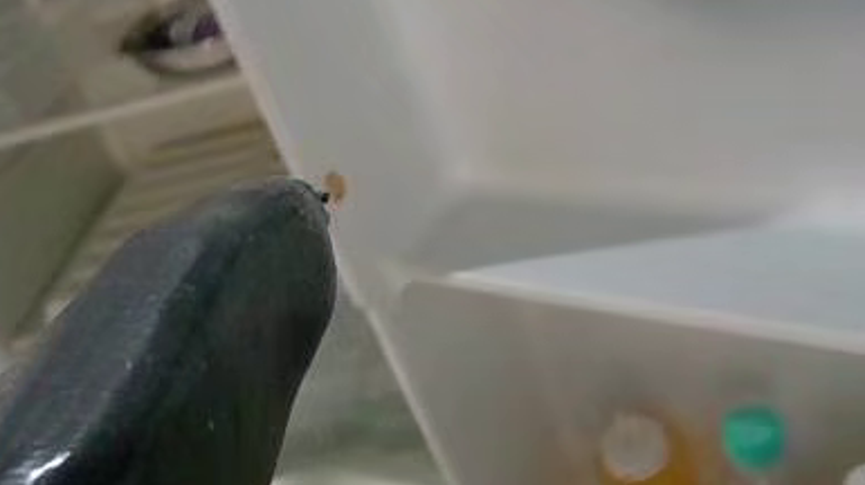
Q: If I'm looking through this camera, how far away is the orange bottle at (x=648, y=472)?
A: From the look of it, the orange bottle at (x=648, y=472) is 0.525 m from the camera.
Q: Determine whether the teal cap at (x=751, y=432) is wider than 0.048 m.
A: no
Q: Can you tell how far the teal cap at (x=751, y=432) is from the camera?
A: The teal cap at (x=751, y=432) lies at roughly 0.455 m from the camera.
